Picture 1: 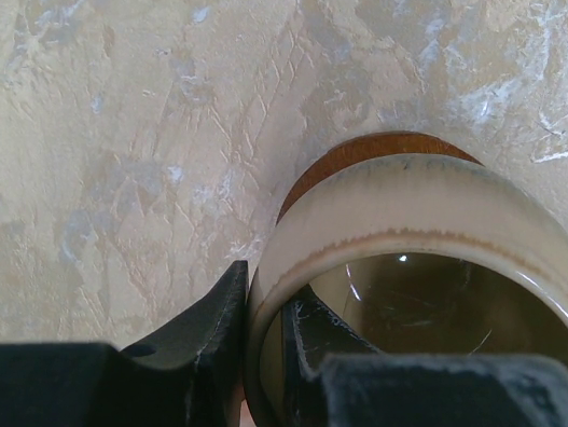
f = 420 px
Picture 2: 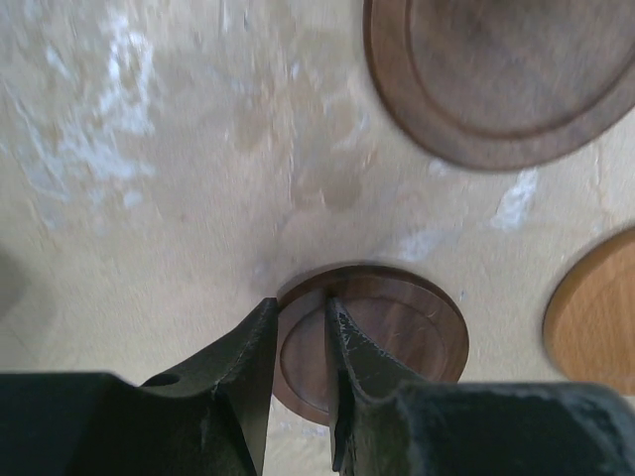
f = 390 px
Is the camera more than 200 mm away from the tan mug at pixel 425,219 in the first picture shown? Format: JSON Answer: {"result": false}
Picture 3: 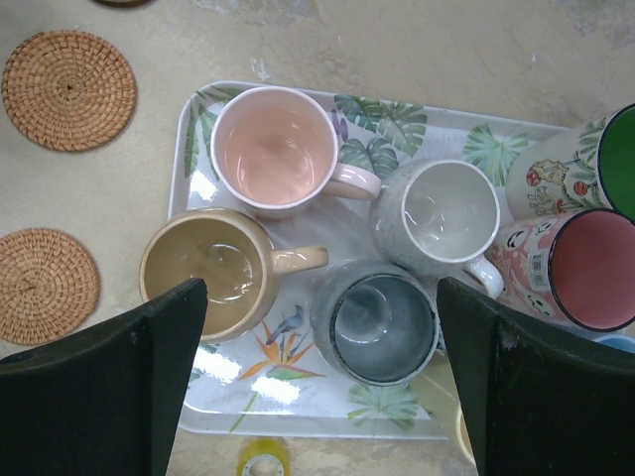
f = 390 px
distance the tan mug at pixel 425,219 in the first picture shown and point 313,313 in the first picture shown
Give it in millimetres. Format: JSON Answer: {"result_mm": 33}
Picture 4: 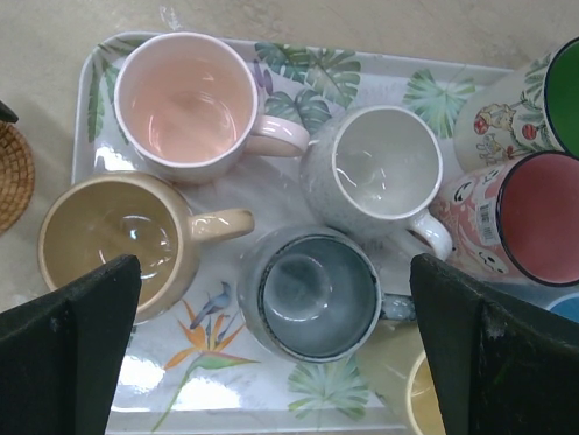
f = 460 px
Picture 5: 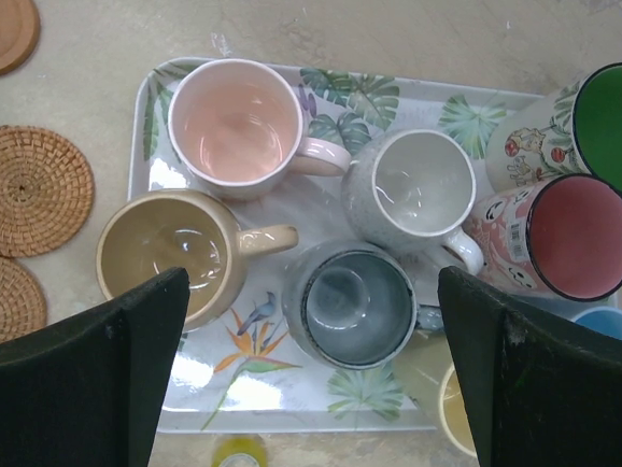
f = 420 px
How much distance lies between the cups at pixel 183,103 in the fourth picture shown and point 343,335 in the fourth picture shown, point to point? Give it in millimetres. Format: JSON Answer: {"result_mm": 211}
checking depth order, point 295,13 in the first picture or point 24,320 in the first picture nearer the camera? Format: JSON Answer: {"result": "point 295,13 in the first picture"}
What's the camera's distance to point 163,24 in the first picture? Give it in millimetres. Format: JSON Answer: {"result_mm": 195}
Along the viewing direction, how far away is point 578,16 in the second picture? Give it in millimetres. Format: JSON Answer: {"result_mm": 106}
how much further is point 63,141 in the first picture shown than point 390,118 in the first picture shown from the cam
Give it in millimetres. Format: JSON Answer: {"result_mm": 38}
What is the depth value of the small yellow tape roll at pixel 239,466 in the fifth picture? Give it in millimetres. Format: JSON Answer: {"result_mm": 355}
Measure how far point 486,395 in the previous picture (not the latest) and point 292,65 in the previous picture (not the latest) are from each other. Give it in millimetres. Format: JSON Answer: {"result_mm": 337}
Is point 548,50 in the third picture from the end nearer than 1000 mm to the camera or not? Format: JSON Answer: {"result": true}
